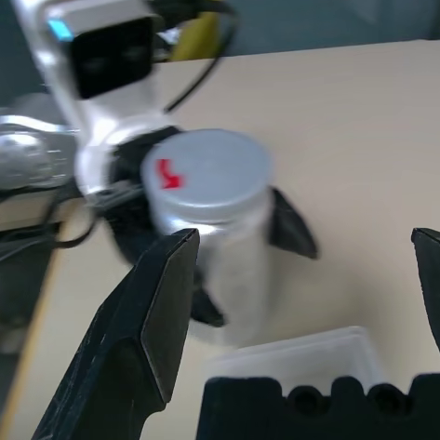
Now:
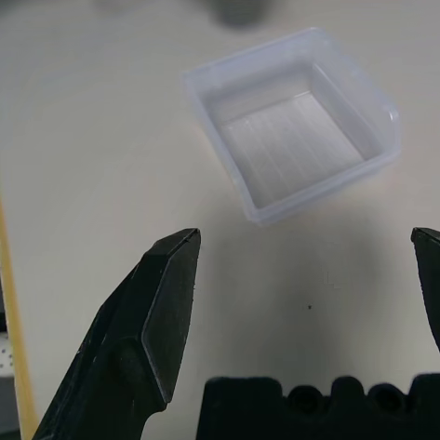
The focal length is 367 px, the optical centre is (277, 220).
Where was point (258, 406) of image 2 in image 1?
on the gripper
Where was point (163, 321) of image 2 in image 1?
on the gripper
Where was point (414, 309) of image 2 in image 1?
out of view
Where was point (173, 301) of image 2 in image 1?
on the gripper
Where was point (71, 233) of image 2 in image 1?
out of view
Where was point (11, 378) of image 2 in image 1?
out of view
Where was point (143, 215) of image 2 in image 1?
out of view
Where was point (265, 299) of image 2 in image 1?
out of view
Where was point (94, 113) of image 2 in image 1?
hidden
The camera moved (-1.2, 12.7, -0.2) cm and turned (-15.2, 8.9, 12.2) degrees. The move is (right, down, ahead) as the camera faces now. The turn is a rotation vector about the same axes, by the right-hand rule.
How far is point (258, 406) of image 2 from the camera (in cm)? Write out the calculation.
In image 1: it moves with the camera, so can't triangulate
Depth ≈ 6.0 cm
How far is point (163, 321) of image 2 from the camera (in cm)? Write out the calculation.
In image 1: it moves with the camera, so can't triangulate
Depth ≈ 8.5 cm
